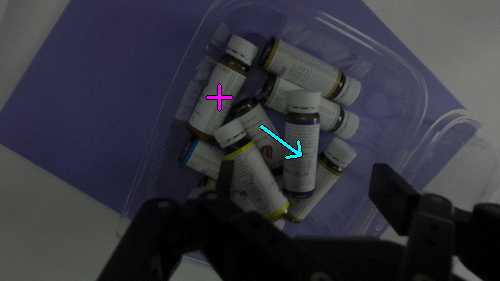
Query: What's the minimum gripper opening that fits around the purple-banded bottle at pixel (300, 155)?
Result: approximately 1.0 in
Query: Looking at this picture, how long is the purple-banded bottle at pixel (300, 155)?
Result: approximately 3.2 in
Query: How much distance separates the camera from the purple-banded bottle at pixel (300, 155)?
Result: approximately 8.0 in
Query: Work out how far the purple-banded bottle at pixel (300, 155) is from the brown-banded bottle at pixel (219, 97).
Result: approximately 2.8 in
